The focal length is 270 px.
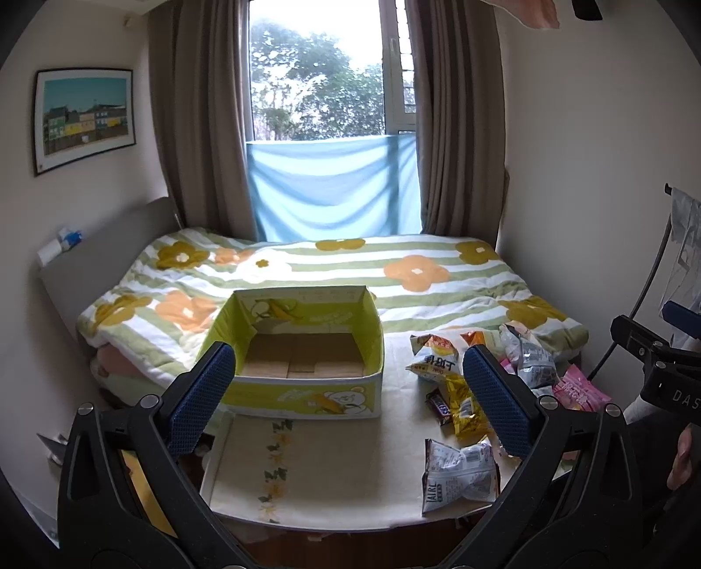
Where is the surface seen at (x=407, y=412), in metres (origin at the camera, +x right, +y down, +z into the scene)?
(0.110, 0.277, 0.460)

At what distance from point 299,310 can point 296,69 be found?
1.689 metres

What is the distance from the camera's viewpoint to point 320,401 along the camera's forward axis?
0.405m

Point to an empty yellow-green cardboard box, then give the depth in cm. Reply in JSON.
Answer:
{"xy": [302, 359], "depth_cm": 58.5}

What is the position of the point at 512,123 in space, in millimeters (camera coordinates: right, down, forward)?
(1037, -929, 1317)

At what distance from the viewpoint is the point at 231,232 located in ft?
5.888

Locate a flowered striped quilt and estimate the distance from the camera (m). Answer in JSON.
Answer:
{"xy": [342, 272], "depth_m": 1.307}

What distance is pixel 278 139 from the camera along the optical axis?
5.416ft

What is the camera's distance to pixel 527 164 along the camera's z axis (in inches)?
48.65

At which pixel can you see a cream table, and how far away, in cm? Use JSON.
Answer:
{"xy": [333, 464], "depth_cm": 37.0}

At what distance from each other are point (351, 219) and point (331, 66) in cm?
110.6

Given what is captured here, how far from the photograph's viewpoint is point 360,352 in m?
0.598

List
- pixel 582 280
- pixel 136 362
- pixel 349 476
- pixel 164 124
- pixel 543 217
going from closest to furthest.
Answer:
pixel 349 476, pixel 136 362, pixel 582 280, pixel 543 217, pixel 164 124

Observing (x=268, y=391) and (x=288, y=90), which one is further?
(x=288, y=90)

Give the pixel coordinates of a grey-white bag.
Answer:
(458,475)

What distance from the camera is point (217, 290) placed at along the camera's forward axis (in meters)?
1.154

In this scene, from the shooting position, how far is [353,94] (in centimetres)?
154.0

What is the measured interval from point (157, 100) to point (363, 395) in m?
2.103

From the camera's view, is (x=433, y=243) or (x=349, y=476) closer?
(x=349, y=476)

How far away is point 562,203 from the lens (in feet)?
3.163

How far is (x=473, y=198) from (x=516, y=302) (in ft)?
2.950
